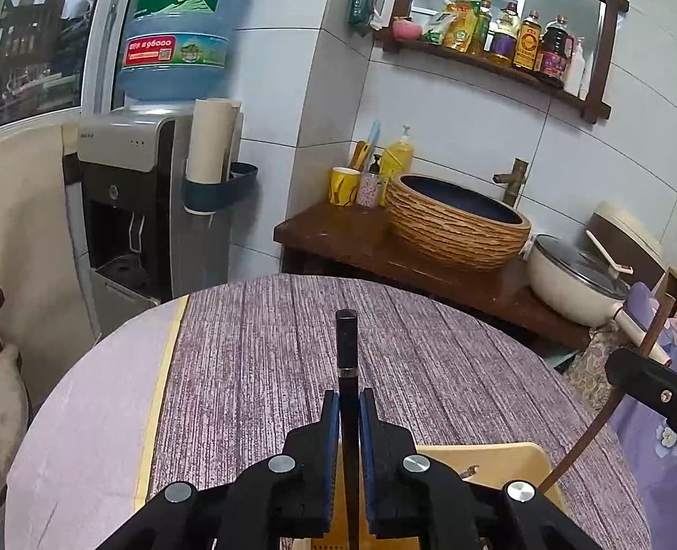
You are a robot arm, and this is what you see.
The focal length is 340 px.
**Question:** What margin of depth does pixel (92, 322) have over pixel (590, 258)?
(A) 0.121 meters
(B) 0.216 meters
(C) 0.068 meters
(D) 0.385 meters
**Answer:** (A)

**Question:** At what distance from the camera does pixel (591, 380) appear?
(A) 0.376 meters
(B) 0.617 meters
**Answer:** (B)

**Question:** What depth does the camera see pixel (142, 217) at?
(A) 0.650 meters
(B) 0.356 meters
**Answer:** (A)

**Question:** Of pixel (612, 191) and pixel (290, 115), which has the smaller depth?
(A) pixel (290, 115)
(B) pixel (612, 191)
**Answer:** (A)

**Question:** How far from the camera would you say pixel (460, 60) is?
(A) 1.335 meters
(B) 2.147 meters
(C) 0.516 meters
(D) 0.830 meters
**Answer:** (D)

